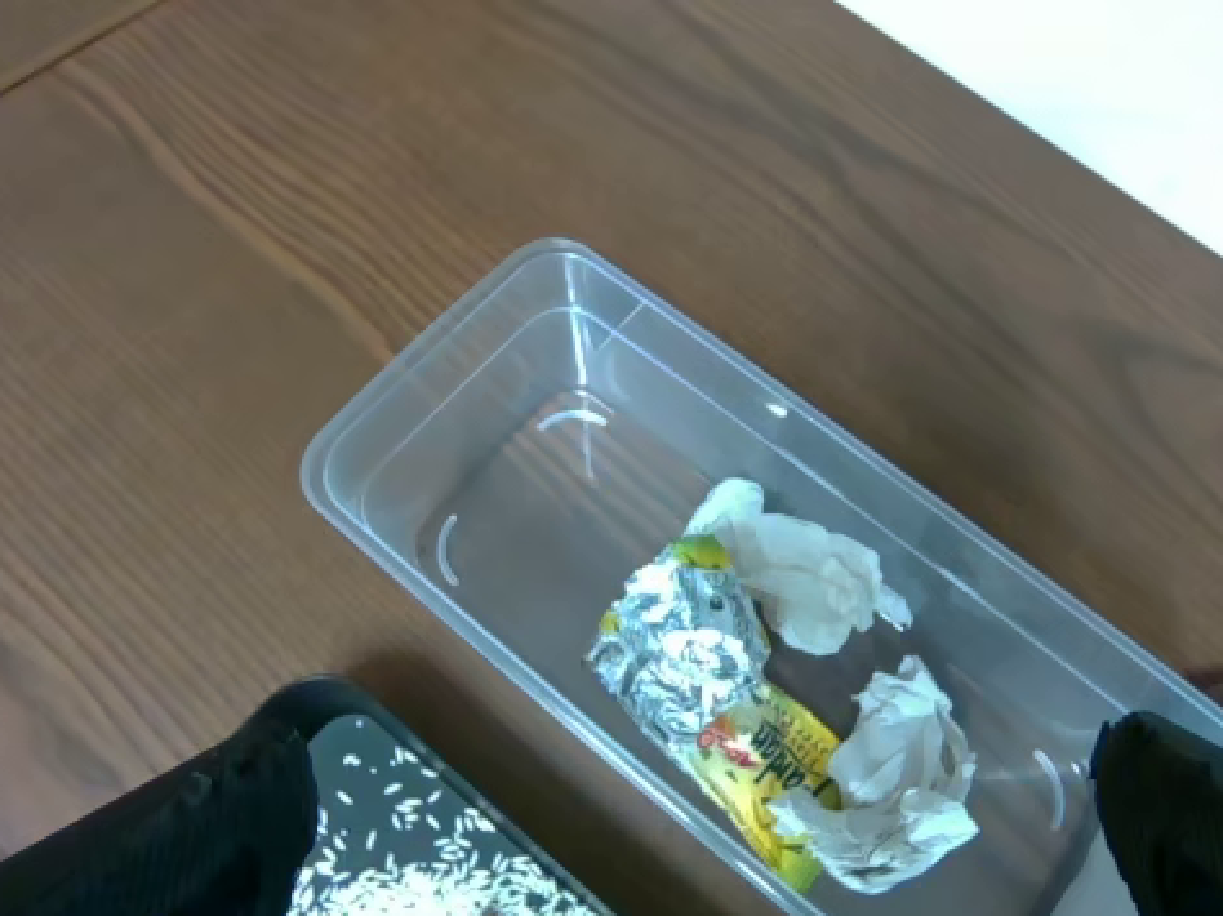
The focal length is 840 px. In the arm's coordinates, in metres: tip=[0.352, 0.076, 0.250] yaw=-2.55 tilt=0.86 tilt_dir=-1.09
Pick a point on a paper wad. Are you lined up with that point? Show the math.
Paper wad: pixel (904, 765)
Spot straight below the gripper: (613, 801)
Error right in the image ≈ 0.109 m
Error up in the image ≈ 0.013 m
Image right, in the arm's axes = (cos(yaw), sin(yaw)) = (cos(-2.55), sin(-2.55)) = (-0.830, -0.558)
Image up, in the arm's axes = (-sin(yaw), cos(yaw)) = (0.558, -0.830)
Move = error right × image right + error up × image up = 0.109 × (-0.830, -0.558) + 0.013 × (0.558, -0.830) = (-0.083, -0.072) m
Goal = tip + move = (0.352, 0.076) + (-0.083, -0.072) = (0.269, 0.004) m
Length of the move = √((-0.083)² + (-0.072)²) = 0.110 m
Lined up (within 0.02 m)? 0.110 ≥ 0.02, so no
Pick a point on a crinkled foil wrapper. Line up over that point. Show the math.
Crinkled foil wrapper: pixel (679, 654)
Spot straight below the gripper: (613, 801)
Error right in the image ≈ 0.022 m
Error up in the image ≈ 0.052 m
Image right, in the arm's axes = (cos(yaw), sin(yaw)) = (cos(-2.55), sin(-2.55)) = (-0.830, -0.558)
Image up, in the arm's axes = (-sin(yaw), cos(yaw)) = (0.558, -0.830)
Move = error right × image right + error up × image up = 0.022 × (-0.830, -0.558) + 0.052 × (0.558, -0.830) = (0.011, -0.055) m
Goal = tip + move = (0.352, 0.076) + (0.011, -0.055) = (0.363, 0.021) m
Length of the move = √(0.011² + (-0.055)²) = 0.056 m
Lined up before the move (within 0.02 m)? 0.056 ≥ 0.02, so no
